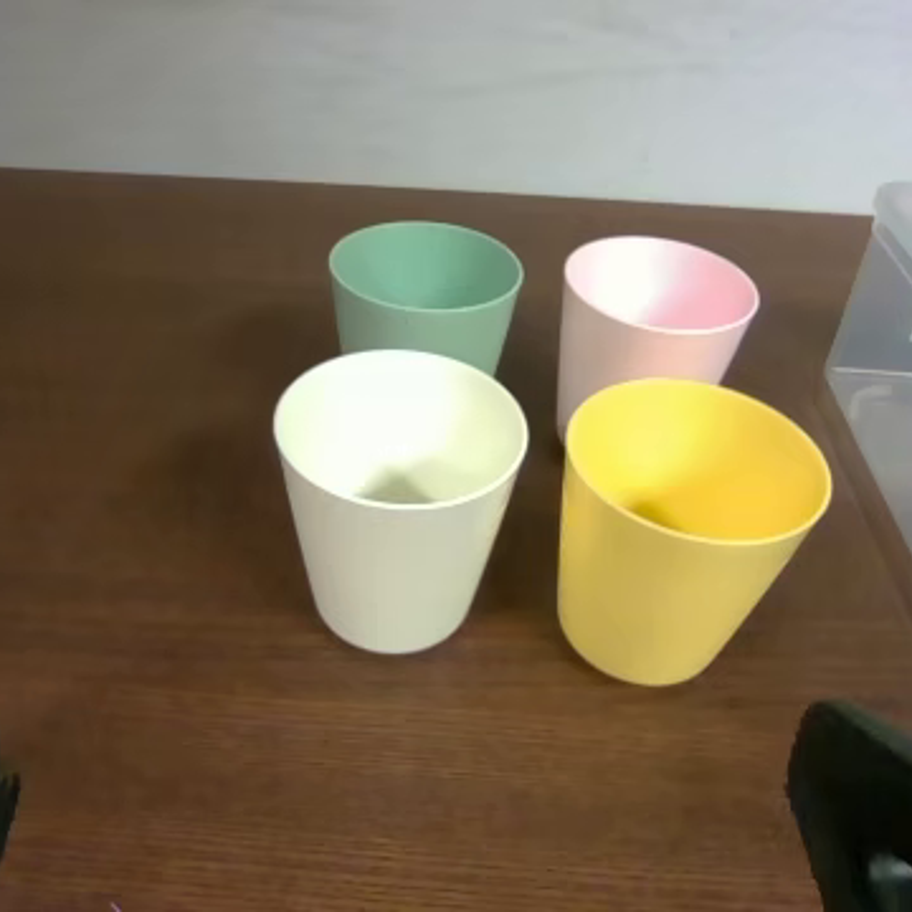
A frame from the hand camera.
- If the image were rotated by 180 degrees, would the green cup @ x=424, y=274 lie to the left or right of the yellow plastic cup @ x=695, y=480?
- right
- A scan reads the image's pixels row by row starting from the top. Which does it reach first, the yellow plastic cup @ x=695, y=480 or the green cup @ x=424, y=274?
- the green cup
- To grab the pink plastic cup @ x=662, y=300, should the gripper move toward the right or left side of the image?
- right
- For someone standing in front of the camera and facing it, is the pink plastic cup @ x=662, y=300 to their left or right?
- left
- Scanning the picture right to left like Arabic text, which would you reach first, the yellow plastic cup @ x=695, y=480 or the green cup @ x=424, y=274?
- the yellow plastic cup
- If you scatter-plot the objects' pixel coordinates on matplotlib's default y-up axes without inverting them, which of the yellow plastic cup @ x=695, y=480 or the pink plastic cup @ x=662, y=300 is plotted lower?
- the pink plastic cup
